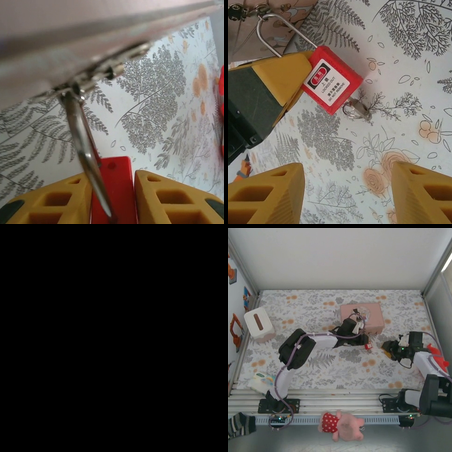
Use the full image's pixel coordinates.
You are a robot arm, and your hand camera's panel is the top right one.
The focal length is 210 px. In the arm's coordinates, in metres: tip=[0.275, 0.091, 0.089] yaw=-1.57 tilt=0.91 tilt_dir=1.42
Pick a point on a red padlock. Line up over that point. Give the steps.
Red padlock: pixel (332, 86)
Spot straight below the gripper: (438, 123)
Gap right in the picture ≈ -0.073 m
Gap up in the picture ≈ 0.015 m
Picture right, in the arm's axes = (cos(yaw), sin(yaw)) = (cos(-1.57), sin(-1.57)) = (0.001, -1.000)
Picture up, in the arm's axes = (-sin(yaw), cos(yaw)) = (1.000, 0.001)
Move = gap right × picture right + gap up × picture up = -0.073 × (0.001, -1.000) + 0.015 × (1.000, 0.001) = (0.015, 0.073) m
Goal = tip + move = (0.275, 0.091) + (0.015, 0.073) = (0.290, 0.164) m
Length of the move = √(0.015² + 0.073²) = 0.075 m
Lined up to begin with (within 0.02 m)? 0.075 ≥ 0.02, so no
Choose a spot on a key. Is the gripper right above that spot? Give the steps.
Key: pixel (357, 110)
Spot straight below the gripper: (438, 123)
Gap right in the picture ≈ -0.074 m
Gap up in the picture ≈ -0.013 m (as if seen from straight overhead; perspective puts the point's pixel above the landing spot)
Picture right, in the arm's axes = (cos(yaw), sin(yaw)) = (cos(-1.57), sin(-1.57)) = (0.001, -1.000)
Picture up, in the arm's axes = (-sin(yaw), cos(yaw)) = (1.000, 0.001)
Move = gap right × picture right + gap up × picture up = -0.074 × (0.001, -1.000) + (-0.013) × (1.000, 0.001) = (-0.013, 0.074) m
Goal = tip + move = (0.275, 0.091) + (-0.013, 0.074) = (0.262, 0.165) m
Length of the move = √((-0.013)² + 0.074²) = 0.075 m
Lined up (within 0.02 m)? 0.075 ≥ 0.02, so no
